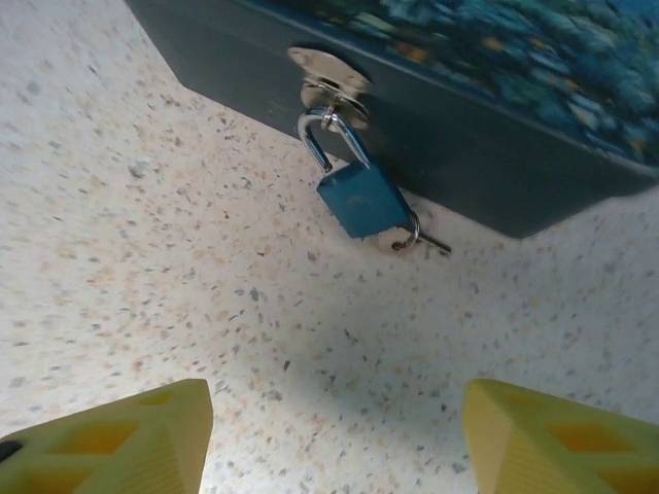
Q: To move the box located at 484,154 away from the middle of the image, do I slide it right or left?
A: right
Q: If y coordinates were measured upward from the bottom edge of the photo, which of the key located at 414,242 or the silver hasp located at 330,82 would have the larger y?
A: the silver hasp
